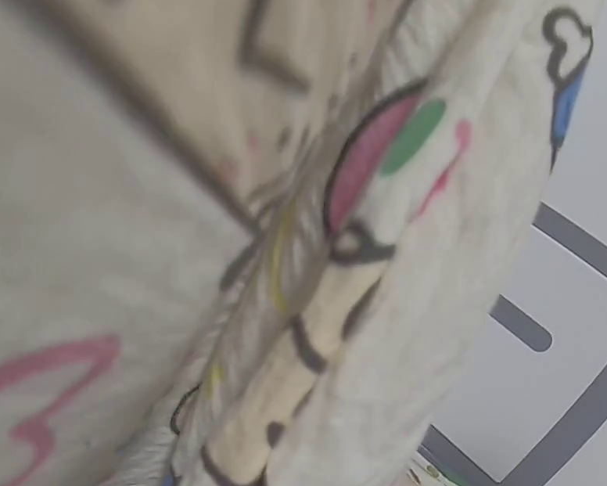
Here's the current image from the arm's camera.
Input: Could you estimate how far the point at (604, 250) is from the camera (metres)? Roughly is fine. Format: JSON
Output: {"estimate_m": 0.52}
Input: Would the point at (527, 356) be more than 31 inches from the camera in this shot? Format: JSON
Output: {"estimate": false}
